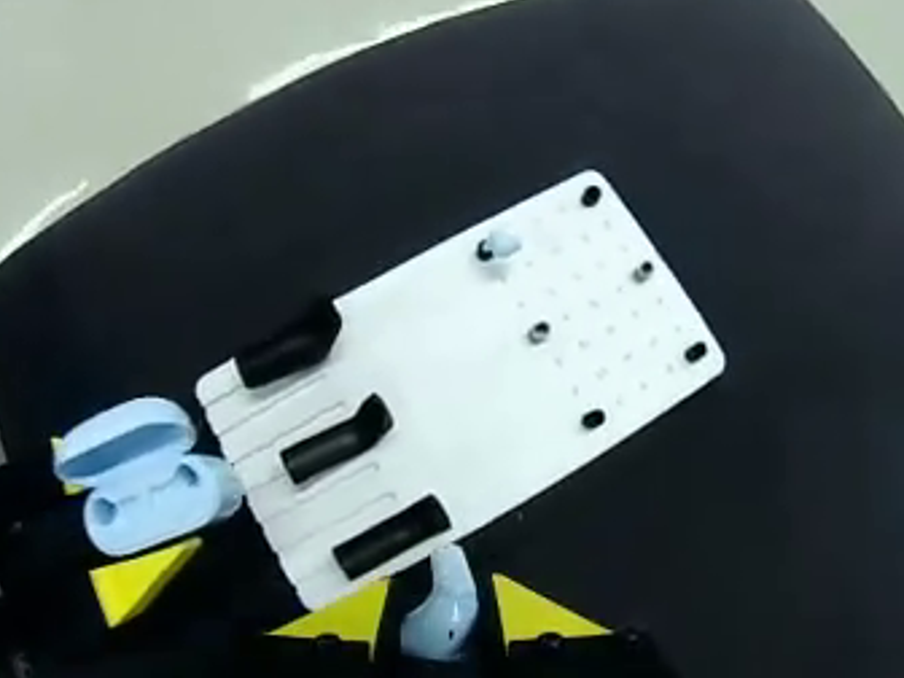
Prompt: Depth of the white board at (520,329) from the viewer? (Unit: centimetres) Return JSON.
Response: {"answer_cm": 33.7}

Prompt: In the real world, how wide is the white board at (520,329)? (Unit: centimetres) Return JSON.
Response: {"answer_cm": 15.8}

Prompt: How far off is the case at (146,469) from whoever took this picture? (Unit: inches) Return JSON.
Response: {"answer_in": 6.0}

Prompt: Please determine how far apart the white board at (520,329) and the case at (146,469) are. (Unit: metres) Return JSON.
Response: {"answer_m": 0.233}

